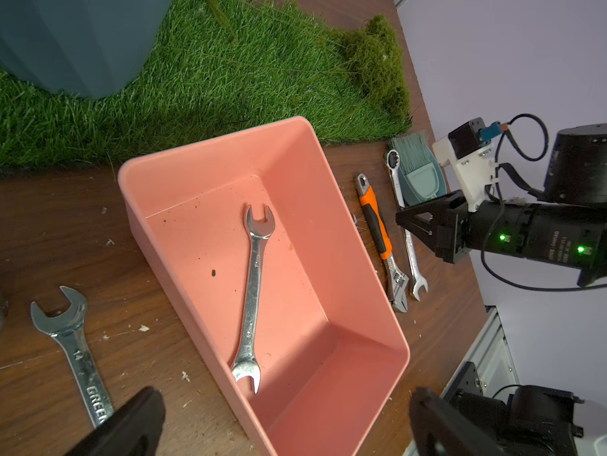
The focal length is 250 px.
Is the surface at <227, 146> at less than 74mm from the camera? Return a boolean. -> false
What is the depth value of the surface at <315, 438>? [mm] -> From the look of it, the surface at <315, 438> is 209mm from the camera.
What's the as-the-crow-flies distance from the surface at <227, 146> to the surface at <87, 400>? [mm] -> Taking depth into account, the surface at <227, 146> and the surface at <87, 400> are 188mm apart.
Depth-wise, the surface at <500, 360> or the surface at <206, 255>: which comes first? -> Looking at the surface at <500, 360> and the surface at <206, 255>, the camera sits closer to the surface at <206, 255>.
